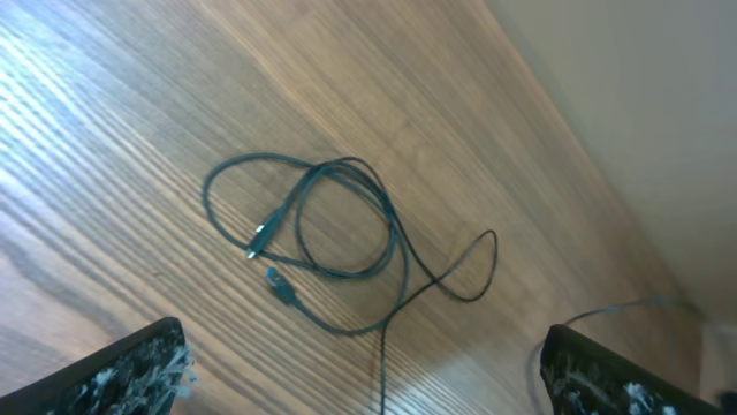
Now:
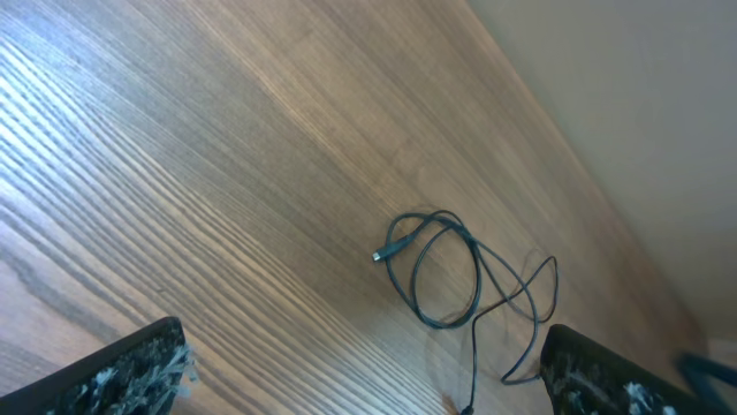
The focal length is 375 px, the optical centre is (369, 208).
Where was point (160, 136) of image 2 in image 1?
[153, 117]
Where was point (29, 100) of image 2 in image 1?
[16, 79]
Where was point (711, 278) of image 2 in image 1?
[708, 261]
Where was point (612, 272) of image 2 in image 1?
[610, 256]
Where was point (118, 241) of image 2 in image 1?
[112, 224]
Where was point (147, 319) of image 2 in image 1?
[144, 304]
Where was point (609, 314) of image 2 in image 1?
[607, 297]
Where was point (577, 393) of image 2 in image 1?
on the gripper
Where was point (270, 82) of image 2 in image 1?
[265, 61]
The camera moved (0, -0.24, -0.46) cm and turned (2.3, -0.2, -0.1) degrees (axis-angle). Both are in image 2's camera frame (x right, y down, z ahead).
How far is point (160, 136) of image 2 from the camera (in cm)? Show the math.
Match in image 1: (153, 117)
Lens distortion: small
Without the rotation = (153, 117) rotated by (-2.3, 0.2, 0.1) degrees = (157, 133)
Parallax in x = 157 - 160 = -3 px, too small to triangulate
Depth ≈ 30.9 cm
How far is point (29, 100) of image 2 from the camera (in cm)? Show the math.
Match in image 1: (16, 79)
Lens distortion: small
Without the rotation = (16, 79) rotated by (-2.3, 0.2, 0.1) degrees = (23, 95)
Parallax in x = 23 - 29 = -6 px, too small to triangulate
Depth ≈ 26.5 cm
